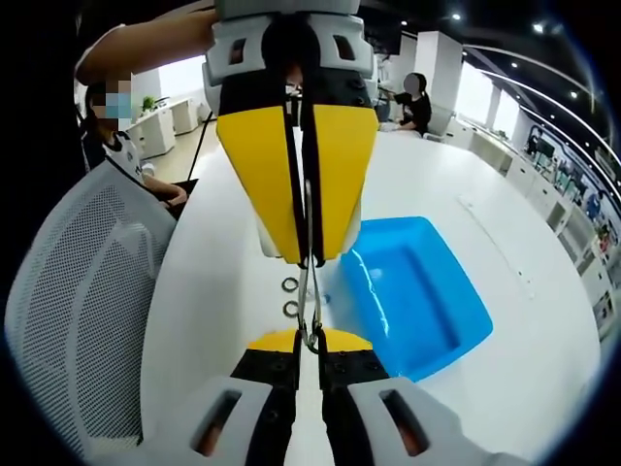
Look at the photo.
camera range to the spot at pixel (158, 134): 214 cm
range to the spot at pixel (470, 311): 16 cm
proximity winner the spot at pixel (179, 120) vs the spot at pixel (158, 117): The spot at pixel (158, 117)
farther-by the spot at pixel (148, 261) vs the spot at pixel (283, 130): 17 cm
the spot at pixel (231, 325) range from camera: 18 cm
